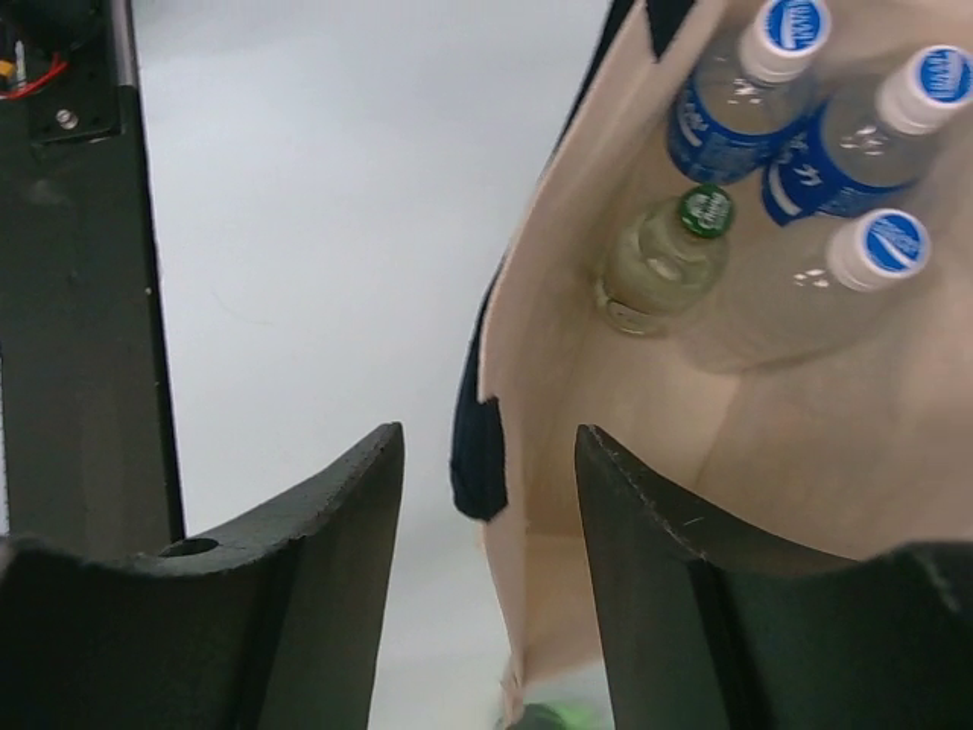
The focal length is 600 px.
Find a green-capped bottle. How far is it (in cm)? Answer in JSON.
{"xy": [666, 259], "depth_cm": 31.0}
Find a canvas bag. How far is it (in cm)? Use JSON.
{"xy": [836, 452], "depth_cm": 31.0}
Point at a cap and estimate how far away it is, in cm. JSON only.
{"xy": [788, 31], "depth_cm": 25.3}
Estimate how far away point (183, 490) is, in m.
0.437
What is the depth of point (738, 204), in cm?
36.8
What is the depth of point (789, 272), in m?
0.282
